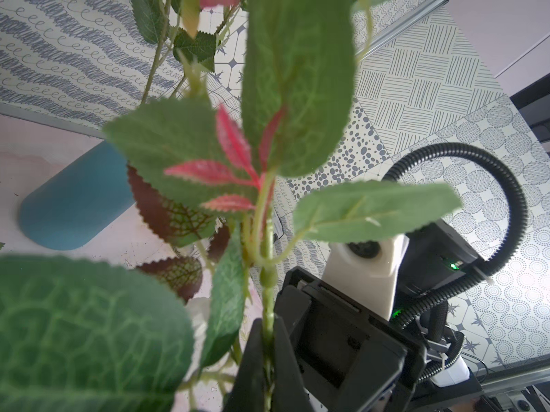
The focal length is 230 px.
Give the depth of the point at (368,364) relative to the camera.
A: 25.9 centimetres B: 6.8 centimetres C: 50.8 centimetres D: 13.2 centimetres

D

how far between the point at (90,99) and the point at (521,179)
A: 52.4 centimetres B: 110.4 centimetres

B

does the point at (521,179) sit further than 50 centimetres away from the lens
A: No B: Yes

B

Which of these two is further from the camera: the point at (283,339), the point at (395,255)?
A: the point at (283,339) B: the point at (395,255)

B

